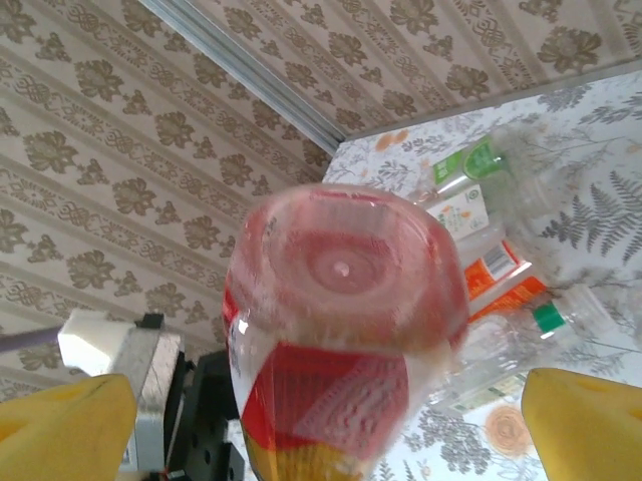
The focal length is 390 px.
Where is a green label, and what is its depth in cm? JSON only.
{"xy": [444, 167], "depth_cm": 47.5}
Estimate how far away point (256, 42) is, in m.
0.705
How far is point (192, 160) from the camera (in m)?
0.729
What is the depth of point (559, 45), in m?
0.464
